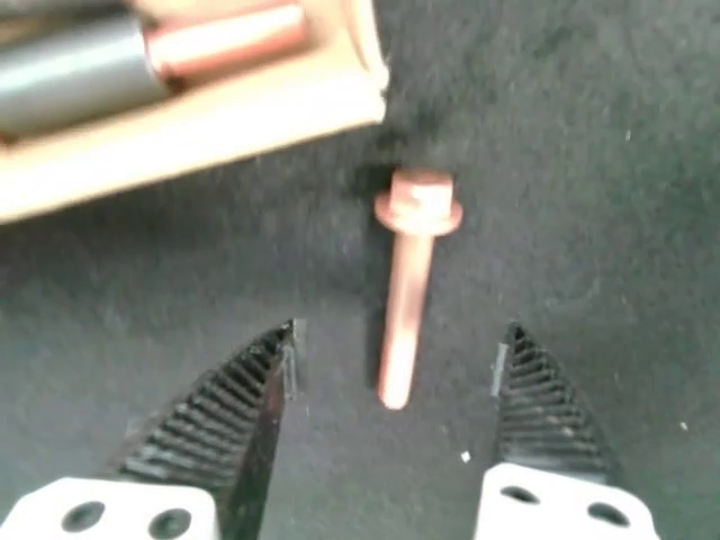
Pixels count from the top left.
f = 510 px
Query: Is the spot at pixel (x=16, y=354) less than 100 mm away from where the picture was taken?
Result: No
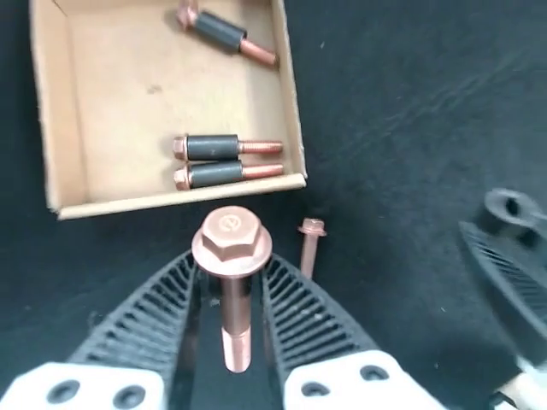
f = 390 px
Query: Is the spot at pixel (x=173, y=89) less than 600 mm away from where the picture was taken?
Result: Yes
